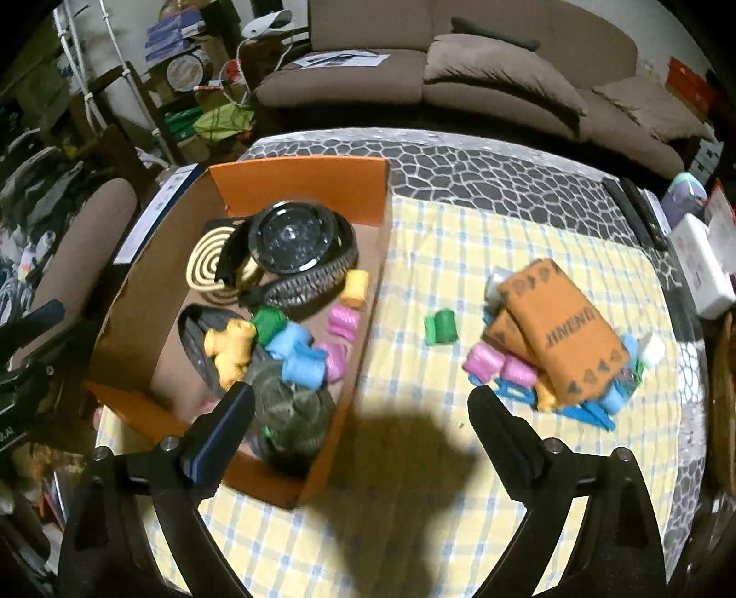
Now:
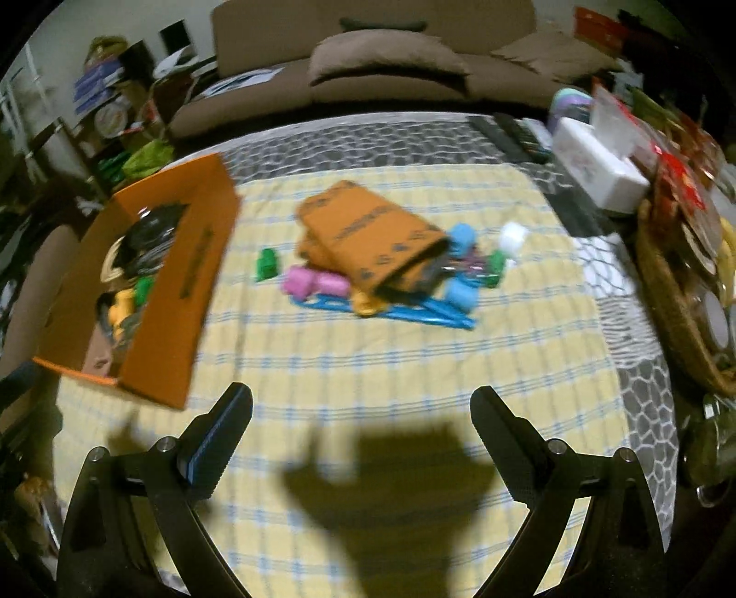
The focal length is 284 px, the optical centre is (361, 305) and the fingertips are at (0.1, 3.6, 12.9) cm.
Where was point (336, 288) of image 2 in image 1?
[523, 379]
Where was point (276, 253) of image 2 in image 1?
[454, 316]
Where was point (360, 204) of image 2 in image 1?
[569, 299]
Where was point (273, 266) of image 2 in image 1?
[455, 335]
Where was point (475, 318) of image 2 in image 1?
[614, 420]
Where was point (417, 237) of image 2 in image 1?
[615, 358]
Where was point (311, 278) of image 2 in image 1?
[502, 365]
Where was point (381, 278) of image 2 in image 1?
[587, 397]
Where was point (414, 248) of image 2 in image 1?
[613, 370]
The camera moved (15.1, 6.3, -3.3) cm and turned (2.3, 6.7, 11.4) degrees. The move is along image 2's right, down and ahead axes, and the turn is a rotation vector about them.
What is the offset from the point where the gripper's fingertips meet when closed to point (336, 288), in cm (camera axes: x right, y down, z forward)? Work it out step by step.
In image 1: (523, 379)
Lens distortion: too large to triangulate
Depth ~ 26.0 cm
Right of the camera = (x - centre x) * depth / focal length = (336 - 361) * 26.0 / 284 = -2.3 cm
Down from the camera = (y - centre y) * depth / focal length = (288 - 305) * 26.0 / 284 = -1.6 cm
From the fingertips = (right, down, depth) - fingertips = (-2.3, -1.6, 26.0) - (0.1, 3.6, 12.9) = (-2.4, -5.2, 13.1) cm
Between the fingers? no
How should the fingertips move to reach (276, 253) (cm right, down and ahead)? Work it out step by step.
In image 1: (454, 316)
Lens distortion: small
Without the rotation = (454, 316) rotated by (-2.3, -6.7, -11.4) degrees = (420, 312)
Disparity in x = 420 - 276 = 144 px
Pixels from centre = 420 - 361 = 59 px
Depth = (focal length * move right - pixels from centre * move ahead) / disparity = (284 * 15.1 - 59 * (-3.3)) / 144 = (4288.4 - (-194.7)) / 144 = 4483.1 / 144 = 31.1 cm
Right of the camera ~ -9.7 cm
Down from the camera ~ -6.0 cm
From the fingertips = (right, down, depth) - fingertips = (-9.7, -6.0, 31.1) - (0.1, 3.6, 12.9) = (-9.8, -9.6, 18.2) cm
Between the fingers? no
